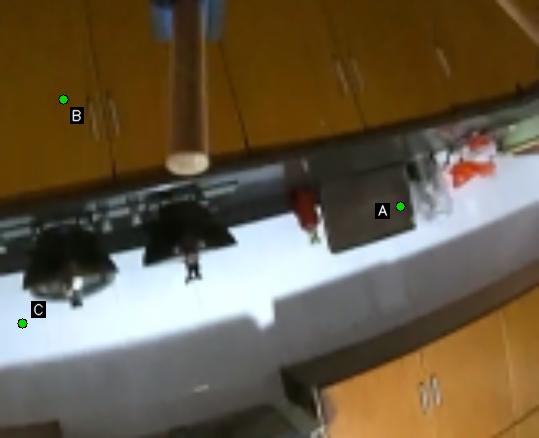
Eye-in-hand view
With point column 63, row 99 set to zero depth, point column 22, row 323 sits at 41 centimeters.
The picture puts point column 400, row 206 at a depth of 206 centimeters.
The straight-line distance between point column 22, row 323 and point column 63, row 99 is 92 centimeters.
